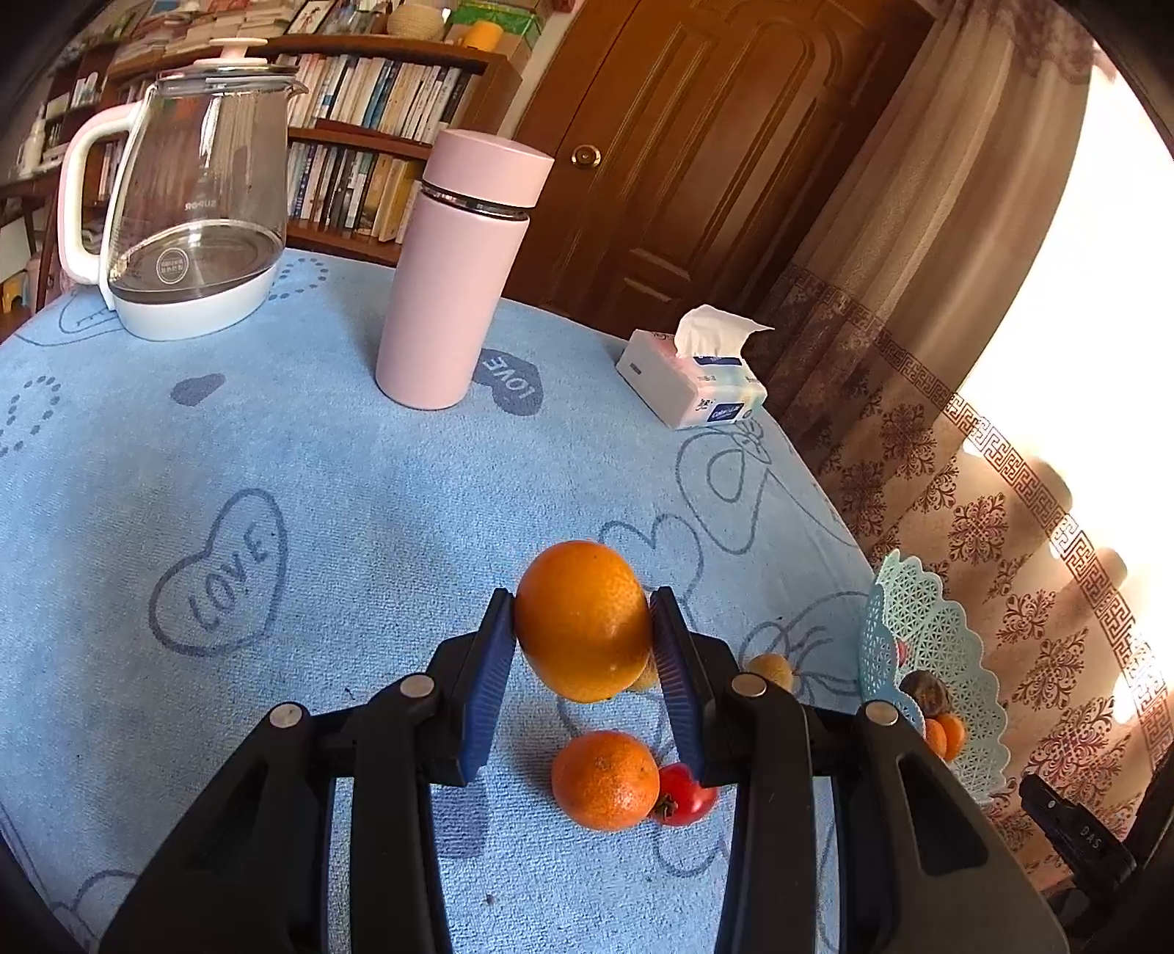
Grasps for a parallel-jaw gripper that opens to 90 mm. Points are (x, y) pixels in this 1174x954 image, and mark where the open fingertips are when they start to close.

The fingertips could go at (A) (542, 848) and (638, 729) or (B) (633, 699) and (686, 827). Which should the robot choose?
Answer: A

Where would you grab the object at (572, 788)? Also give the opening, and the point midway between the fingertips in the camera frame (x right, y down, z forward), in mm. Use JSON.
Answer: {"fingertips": [[568, 714], [619, 857]], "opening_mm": 62, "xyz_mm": [4, 113, 140]}

